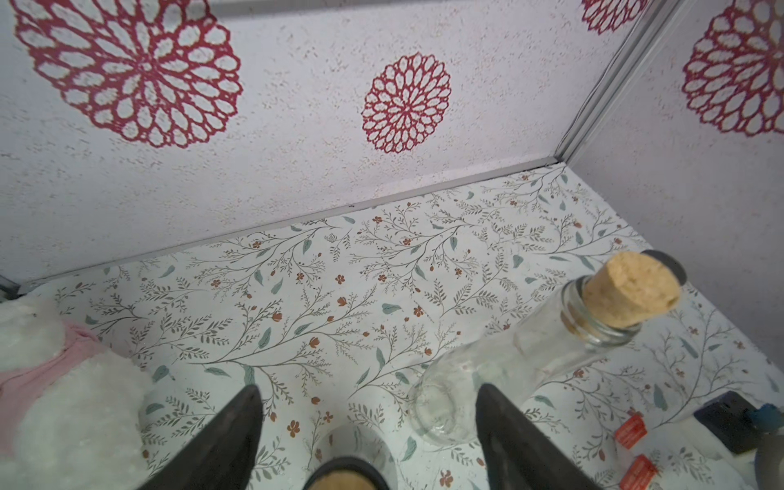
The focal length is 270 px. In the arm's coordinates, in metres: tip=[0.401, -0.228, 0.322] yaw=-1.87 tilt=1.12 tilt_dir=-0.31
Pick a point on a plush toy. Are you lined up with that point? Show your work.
Plush toy: pixel (72, 390)
Spot straight below the gripper: (366, 444)
Offset right in the picture ≈ -0.302 m
Offset up in the picture ≈ 0.038 m
Picture right, in the arm's axes = (cos(yaw), sin(yaw)) = (cos(-1.87), sin(-1.87)) = (-0.295, -0.956)
Picture up, in the arm's axes = (-sin(yaw), cos(yaw)) = (0.956, -0.295)
Move = offset right · picture right + offset up · picture up = -0.302 · (-0.295, -0.956) + 0.038 · (0.956, -0.295) = (0.125, 0.278) m
Target = tip + move = (0.401, -0.228) + (0.125, 0.278) = (0.526, 0.050) m
Distance to move = √(0.125² + 0.278²) = 0.305 m
Lined up (within 0.02 m)? 0.305 ≥ 0.02, so no
